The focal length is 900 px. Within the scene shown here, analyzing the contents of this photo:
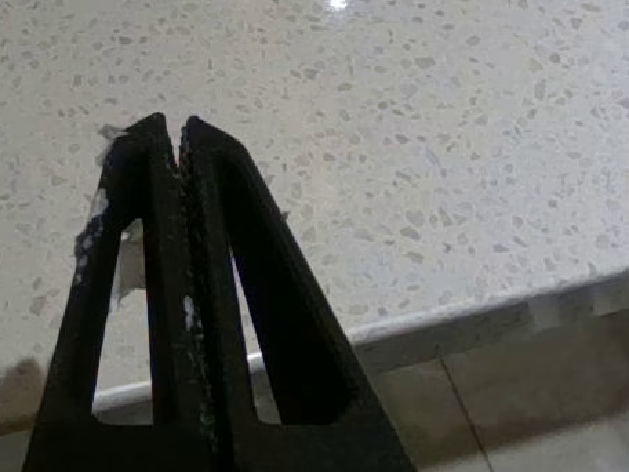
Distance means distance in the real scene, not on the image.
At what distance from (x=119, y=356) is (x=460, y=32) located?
145 millimetres

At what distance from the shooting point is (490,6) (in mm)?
291

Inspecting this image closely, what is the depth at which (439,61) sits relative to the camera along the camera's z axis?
276mm

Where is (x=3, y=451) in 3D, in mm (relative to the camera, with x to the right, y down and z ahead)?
(-74, 52, 206)

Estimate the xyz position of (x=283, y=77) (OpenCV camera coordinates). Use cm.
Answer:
(-1.0, -4.6, 26.2)

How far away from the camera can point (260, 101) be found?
0.26 meters

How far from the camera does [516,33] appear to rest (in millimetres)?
287

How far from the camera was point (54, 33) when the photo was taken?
254 mm

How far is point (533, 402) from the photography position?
1172mm

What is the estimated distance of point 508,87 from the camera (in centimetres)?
27.6

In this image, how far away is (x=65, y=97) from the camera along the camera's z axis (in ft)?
0.80

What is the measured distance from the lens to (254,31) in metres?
0.27

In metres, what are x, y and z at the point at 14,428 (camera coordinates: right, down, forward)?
(-0.070, 0.045, 0.201)
